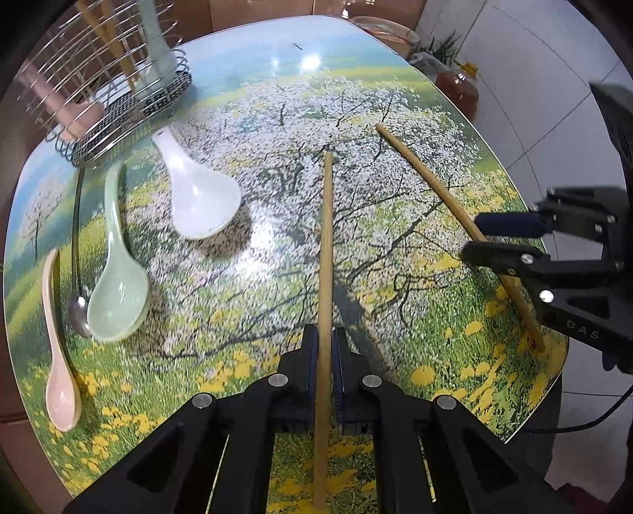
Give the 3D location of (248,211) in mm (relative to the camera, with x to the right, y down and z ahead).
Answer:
(-44, -35, 139)

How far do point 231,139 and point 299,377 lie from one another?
16.0 cm

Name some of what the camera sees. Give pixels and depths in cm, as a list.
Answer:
- flowered table (395, 99): 17.7 cm
- chopstick (326, 253): 13.2 cm

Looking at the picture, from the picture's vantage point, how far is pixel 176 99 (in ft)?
0.47

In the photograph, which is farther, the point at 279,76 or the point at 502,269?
the point at 279,76

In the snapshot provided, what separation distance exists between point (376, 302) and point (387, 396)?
6.9cm

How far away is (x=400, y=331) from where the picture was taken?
13.2 cm

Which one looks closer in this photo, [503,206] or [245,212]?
[245,212]

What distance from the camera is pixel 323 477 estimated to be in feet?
0.29

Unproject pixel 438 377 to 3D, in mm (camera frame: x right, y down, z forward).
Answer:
(73, 67, 128)

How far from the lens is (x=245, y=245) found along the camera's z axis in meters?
0.13

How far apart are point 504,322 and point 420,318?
0.08m

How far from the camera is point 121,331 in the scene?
3.68 inches

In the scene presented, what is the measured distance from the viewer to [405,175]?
6.15 inches

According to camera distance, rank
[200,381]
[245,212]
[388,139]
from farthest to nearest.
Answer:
[388,139]
[245,212]
[200,381]

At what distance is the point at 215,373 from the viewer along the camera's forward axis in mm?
117

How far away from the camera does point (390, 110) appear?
0.17m
